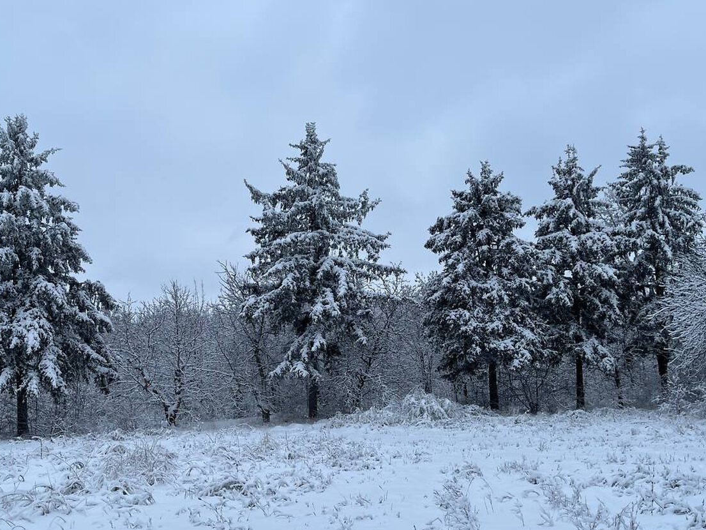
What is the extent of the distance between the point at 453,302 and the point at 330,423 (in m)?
8.93

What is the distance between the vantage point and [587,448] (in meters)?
12.5

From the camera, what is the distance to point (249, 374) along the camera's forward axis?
28558 mm

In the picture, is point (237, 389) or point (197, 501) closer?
point (197, 501)

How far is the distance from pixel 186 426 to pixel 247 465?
13707 millimetres

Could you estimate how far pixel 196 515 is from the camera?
6606mm

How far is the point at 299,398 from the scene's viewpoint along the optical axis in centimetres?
3000

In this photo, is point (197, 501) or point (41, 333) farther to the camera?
point (41, 333)

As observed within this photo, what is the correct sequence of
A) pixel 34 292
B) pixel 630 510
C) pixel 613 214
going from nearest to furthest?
pixel 630 510
pixel 34 292
pixel 613 214

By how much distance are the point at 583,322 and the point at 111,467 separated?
25.2 metres

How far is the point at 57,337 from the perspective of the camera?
2112 centimetres

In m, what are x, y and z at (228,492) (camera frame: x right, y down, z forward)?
(-1.98, 3.62, 8.00)

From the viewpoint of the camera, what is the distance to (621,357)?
31696 millimetres

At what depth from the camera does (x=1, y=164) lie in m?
22.0

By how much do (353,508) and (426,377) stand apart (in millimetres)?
27700

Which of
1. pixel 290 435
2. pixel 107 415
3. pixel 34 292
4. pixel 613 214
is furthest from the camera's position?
pixel 613 214

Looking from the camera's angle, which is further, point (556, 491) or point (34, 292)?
point (34, 292)

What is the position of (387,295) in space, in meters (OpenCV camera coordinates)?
(1.77, 1.64, 27.02)

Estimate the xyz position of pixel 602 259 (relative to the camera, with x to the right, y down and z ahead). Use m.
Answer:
(12.80, -0.20, 27.62)

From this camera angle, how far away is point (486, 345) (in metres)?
25.0

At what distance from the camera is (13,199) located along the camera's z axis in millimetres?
20840

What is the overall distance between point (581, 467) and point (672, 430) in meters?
8.42

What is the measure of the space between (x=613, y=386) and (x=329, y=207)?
83.2 ft
